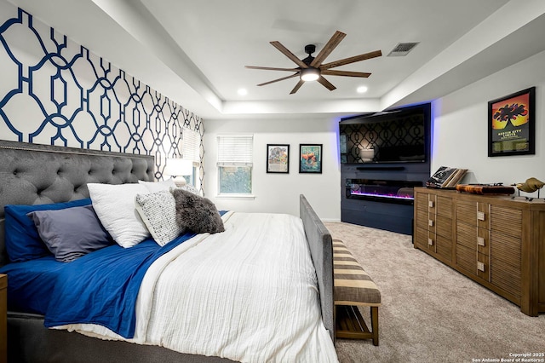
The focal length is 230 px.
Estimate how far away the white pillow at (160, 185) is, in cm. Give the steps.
Edge pixels: (139, 183), (174, 183)
Physical size ≈ 37.1 cm
Size in pixels = 174 - 139 = 35 px
Depth = focal length × physical size / size in pixels = 230 × 37.1 / 35 = 243.8 cm
